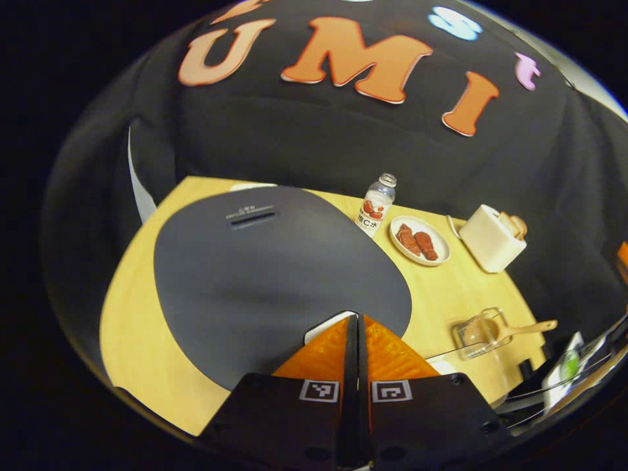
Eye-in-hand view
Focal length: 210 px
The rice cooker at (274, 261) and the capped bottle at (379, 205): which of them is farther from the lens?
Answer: the capped bottle
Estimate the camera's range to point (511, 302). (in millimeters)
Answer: 396 mm
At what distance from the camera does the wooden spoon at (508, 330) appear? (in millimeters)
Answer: 198 mm
